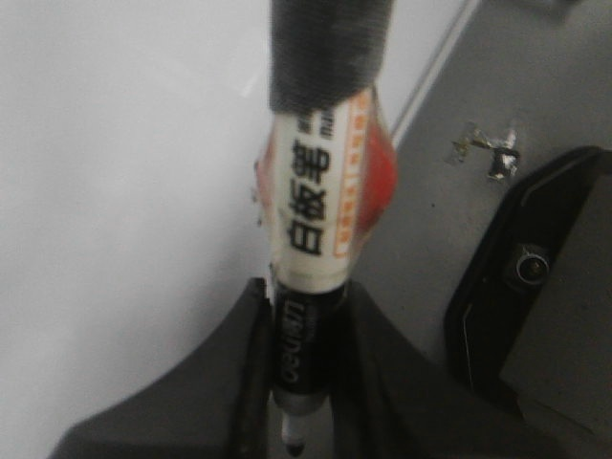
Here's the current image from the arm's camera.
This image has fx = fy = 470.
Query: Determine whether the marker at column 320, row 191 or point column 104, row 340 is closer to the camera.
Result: The marker at column 320, row 191 is closer.
